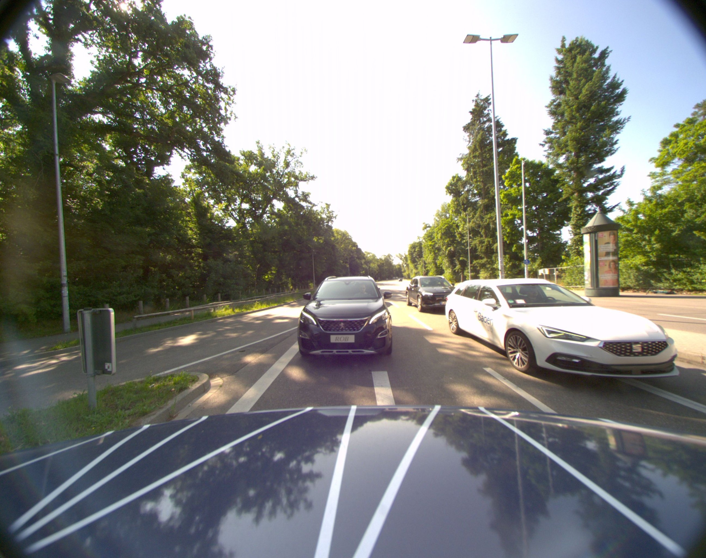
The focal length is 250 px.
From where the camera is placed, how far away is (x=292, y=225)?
31706 mm

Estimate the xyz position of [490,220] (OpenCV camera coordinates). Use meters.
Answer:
(18.41, -8.36, 33.65)

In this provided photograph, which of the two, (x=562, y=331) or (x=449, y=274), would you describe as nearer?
(x=562, y=331)

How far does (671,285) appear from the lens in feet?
50.1

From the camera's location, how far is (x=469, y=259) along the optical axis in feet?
145

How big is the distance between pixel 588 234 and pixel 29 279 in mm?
28299

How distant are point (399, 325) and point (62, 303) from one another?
47.1ft

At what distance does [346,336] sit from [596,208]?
32.7 m

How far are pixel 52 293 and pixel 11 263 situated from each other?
10.8 feet

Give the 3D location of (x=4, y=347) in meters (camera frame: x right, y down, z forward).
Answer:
(-11.57, 2.17, 8.19)

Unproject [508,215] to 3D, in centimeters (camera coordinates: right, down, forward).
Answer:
(1998, -853, 3210)

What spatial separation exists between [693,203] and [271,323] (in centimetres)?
2489

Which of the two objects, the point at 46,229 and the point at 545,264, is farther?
the point at 545,264

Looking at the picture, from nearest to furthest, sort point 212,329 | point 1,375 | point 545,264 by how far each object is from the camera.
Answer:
point 1,375 → point 212,329 → point 545,264

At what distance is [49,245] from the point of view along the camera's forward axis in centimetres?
1081

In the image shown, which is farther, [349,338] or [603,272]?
[603,272]

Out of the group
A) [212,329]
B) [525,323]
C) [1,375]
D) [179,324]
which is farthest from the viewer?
[179,324]

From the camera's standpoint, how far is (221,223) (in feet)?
77.9

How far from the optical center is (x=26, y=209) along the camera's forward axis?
40.3ft

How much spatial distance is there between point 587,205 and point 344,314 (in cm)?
3179

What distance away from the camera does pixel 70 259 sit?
38.9ft

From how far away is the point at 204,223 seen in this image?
2201 cm

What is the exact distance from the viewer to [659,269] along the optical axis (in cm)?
1594
